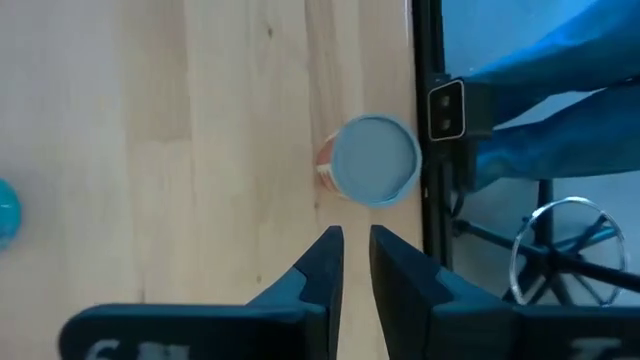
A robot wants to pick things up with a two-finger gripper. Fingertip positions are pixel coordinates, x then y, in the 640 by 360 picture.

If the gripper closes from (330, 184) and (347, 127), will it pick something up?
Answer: No

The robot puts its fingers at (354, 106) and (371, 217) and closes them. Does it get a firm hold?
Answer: Yes

